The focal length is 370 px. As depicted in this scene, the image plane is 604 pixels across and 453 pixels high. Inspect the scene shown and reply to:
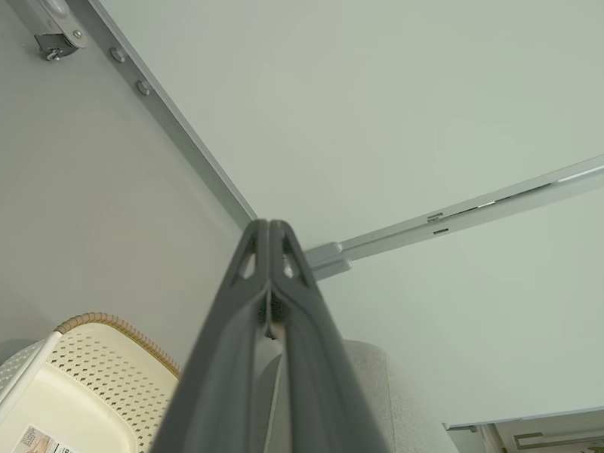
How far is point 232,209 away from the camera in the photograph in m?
0.99

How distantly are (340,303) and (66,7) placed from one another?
0.99 m

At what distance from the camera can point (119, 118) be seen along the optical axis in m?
0.73

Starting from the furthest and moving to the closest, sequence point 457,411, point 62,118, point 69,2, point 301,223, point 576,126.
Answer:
point 457,411 > point 301,223 > point 576,126 > point 69,2 > point 62,118

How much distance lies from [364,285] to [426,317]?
0.732 feet

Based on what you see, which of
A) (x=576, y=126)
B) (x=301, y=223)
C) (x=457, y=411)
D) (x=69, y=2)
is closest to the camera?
(x=69, y=2)

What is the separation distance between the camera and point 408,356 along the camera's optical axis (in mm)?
1295

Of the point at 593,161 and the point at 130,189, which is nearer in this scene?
the point at 130,189

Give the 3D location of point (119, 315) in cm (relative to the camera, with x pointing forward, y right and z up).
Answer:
(59.0, -30.2, -14.9)

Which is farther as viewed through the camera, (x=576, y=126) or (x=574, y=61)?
(x=576, y=126)

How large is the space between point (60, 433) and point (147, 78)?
2.207ft

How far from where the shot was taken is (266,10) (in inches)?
25.95

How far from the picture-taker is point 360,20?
66.5 centimetres

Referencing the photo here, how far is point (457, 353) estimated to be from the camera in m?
1.25

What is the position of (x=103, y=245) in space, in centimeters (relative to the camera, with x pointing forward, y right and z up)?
(59.9, -33.9, -3.4)

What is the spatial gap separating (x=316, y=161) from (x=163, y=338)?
1.638ft

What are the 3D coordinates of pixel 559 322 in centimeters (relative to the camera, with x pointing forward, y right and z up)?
(112.1, 72.6, -26.9)

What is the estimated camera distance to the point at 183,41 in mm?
698

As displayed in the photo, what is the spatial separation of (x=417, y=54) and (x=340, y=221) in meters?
0.42

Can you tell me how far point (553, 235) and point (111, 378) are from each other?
0.98 metres

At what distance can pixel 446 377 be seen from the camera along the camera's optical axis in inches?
52.88

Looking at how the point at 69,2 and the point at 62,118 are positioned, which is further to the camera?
the point at 69,2

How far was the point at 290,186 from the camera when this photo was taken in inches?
35.55
